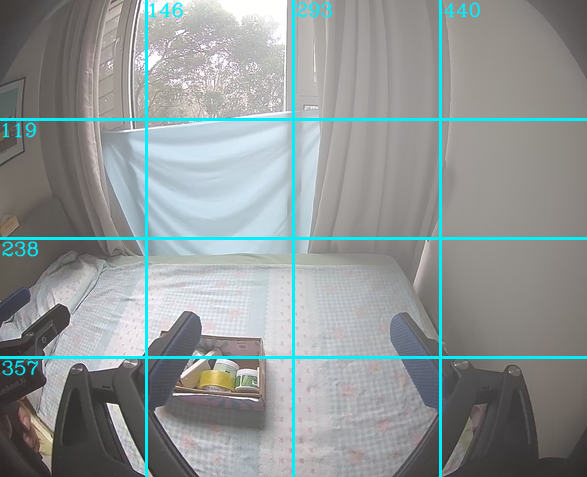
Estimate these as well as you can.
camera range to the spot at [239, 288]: 0.859 metres
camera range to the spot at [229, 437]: 0.407 metres
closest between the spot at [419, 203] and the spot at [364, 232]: the spot at [419, 203]
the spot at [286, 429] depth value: 0.439 metres
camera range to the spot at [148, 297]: 0.788 metres
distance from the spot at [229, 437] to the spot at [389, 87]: 1.246 metres
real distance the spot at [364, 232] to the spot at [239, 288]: 0.619 metres
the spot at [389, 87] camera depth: 0.641 metres
